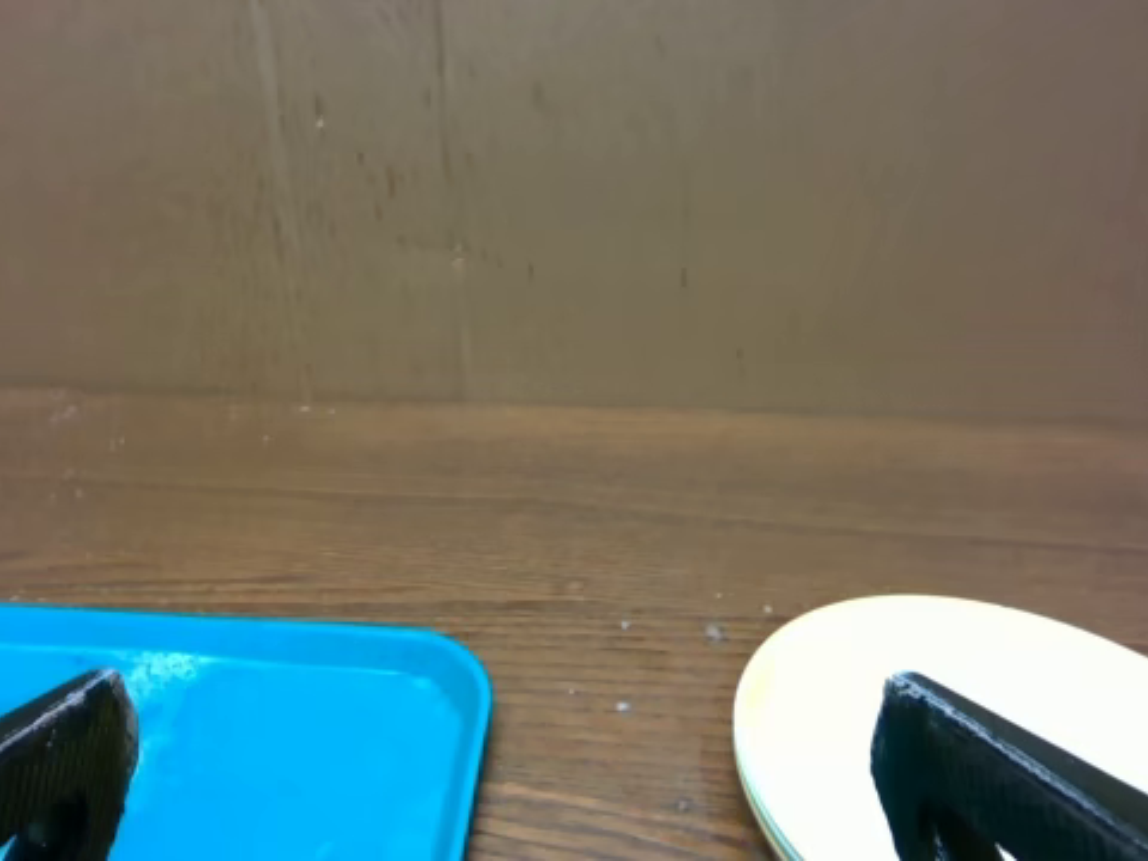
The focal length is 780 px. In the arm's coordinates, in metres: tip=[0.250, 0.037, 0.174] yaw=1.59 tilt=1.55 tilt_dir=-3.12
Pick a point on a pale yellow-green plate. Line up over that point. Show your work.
Pale yellow-green plate: pixel (1077, 689)
Going straight down, the gripper lands: below the image
Offset right in the image ~ 0.226 m
Offset up in the image ~ 0.166 m
Image right, in the arm's axes = (cos(yaw), sin(yaw)) = (cos(1.59), sin(1.59)) = (-0.019, 1.000)
Image up, in the arm's axes = (-sin(yaw), cos(yaw)) = (-1.000, -0.019)
Move = offset right * image right + offset up * image up = 0.226 * (-0.019, 1.000) + 0.166 * (-1.000, -0.019) = (-0.170, 0.223) m
New position = tip + move = (0.250, 0.037) + (-0.170, 0.223) = (0.080, 0.260) m
Length of the move = sqrt((-0.170)**2 + 0.223**2) = 0.280 m
Lined up before moving (within 0.02 m)? 0.280 >= 0.02, so no
